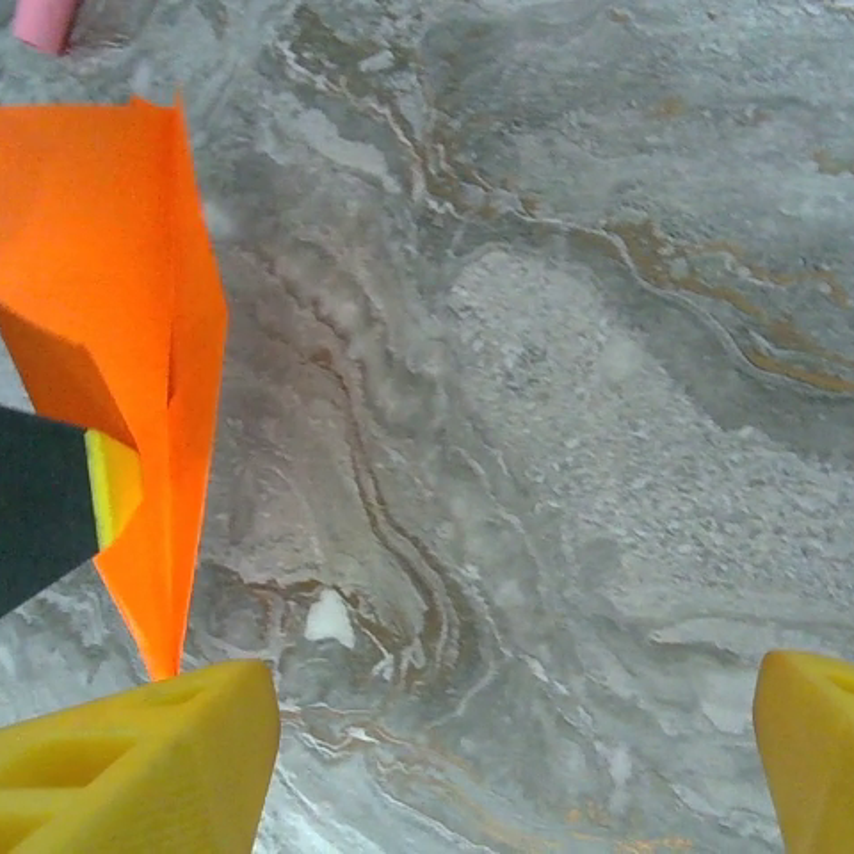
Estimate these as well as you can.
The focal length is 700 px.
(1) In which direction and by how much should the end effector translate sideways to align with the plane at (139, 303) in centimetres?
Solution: left 11.5
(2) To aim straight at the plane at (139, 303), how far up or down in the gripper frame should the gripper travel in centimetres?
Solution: up 1.6
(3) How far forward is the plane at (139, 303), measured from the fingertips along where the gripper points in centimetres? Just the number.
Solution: 14.0
